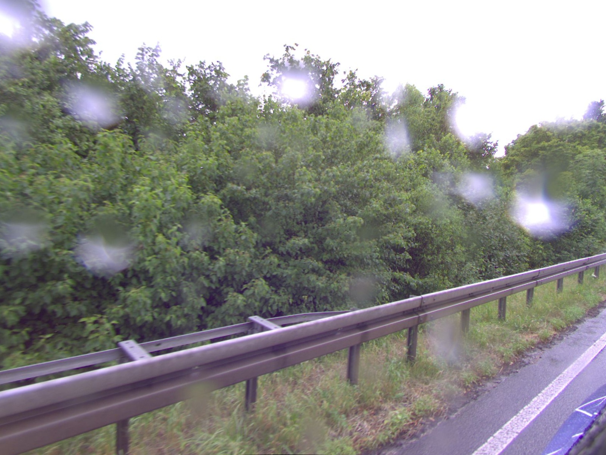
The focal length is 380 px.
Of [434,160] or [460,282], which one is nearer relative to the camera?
[460,282]

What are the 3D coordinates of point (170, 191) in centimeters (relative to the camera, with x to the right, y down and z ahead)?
(-137, -36, 383)

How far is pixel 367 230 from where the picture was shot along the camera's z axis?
611 centimetres

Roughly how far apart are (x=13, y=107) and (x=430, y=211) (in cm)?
737

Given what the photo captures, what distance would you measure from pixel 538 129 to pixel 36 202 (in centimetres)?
3137

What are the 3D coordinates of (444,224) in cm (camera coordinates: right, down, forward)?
(317, -7, 861)

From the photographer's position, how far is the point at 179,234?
4.00m

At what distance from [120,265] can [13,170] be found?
5.73ft

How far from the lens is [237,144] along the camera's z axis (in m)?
5.66

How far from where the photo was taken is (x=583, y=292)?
26.8 ft

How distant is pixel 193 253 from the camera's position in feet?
12.6

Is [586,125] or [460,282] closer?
[460,282]

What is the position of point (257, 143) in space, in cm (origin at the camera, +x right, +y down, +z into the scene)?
(-73, -129, 591)

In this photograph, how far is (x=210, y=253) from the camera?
14.0 feet

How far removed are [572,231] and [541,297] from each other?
25.7 feet

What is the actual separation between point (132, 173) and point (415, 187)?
5.85 metres

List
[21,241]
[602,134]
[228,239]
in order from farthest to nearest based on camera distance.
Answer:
[602,134], [228,239], [21,241]

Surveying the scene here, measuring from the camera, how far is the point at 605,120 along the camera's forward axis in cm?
3067

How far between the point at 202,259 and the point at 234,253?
34 cm

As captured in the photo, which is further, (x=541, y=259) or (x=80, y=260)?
(x=541, y=259)

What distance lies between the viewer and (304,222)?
5856 millimetres

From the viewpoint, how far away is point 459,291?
8.59m

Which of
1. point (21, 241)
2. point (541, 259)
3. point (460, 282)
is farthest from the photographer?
point (541, 259)
